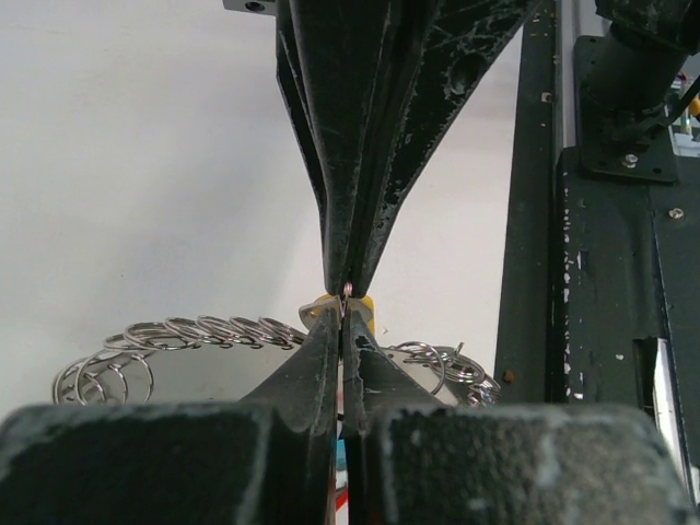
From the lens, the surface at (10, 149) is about 421 mm away.
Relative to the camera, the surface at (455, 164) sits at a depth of 388 mm.
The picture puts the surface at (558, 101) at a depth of 440 mm.
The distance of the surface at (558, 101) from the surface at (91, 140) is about 431 mm.
